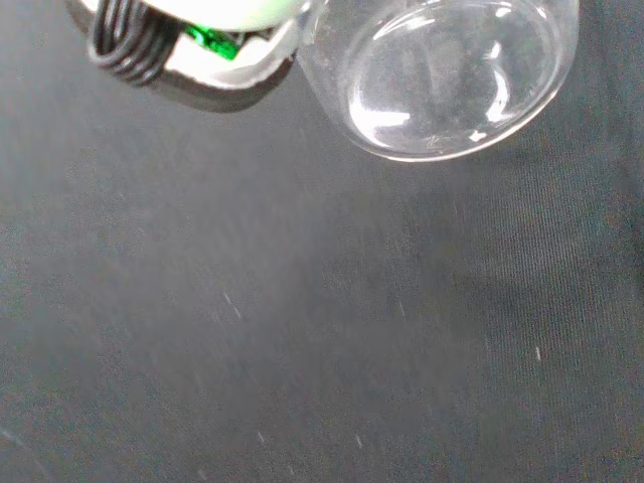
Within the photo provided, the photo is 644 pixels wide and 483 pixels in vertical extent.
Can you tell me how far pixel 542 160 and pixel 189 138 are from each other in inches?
4.75

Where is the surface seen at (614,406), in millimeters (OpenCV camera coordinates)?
(61, 35, 132)

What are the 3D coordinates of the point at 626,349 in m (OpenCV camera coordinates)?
(0.066, 0.024, 0.137)

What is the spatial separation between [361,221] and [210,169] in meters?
0.062

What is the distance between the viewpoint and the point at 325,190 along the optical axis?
0.188 m

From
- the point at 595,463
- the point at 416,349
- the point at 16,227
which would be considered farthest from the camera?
the point at 16,227

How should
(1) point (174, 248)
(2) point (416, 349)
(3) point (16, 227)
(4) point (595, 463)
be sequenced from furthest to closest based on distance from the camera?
1. (3) point (16, 227)
2. (1) point (174, 248)
3. (2) point (416, 349)
4. (4) point (595, 463)

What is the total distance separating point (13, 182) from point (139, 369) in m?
0.111

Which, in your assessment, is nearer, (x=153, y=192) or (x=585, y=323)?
(x=585, y=323)

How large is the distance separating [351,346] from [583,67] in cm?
10.5

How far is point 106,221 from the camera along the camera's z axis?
0.213 metres

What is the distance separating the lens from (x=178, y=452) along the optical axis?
0.159m

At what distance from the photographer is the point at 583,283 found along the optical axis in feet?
0.483

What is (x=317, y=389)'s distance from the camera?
155 millimetres

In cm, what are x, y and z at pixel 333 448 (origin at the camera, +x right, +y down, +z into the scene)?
(0.2, 4.9, 14.6)

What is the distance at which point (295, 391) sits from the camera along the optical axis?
15.7cm

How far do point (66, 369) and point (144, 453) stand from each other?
0.041m

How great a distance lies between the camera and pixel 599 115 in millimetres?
169

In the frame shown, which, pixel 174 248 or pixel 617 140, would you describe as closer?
pixel 617 140

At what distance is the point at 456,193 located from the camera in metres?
0.170

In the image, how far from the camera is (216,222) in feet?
0.642

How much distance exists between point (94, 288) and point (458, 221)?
11.7 centimetres
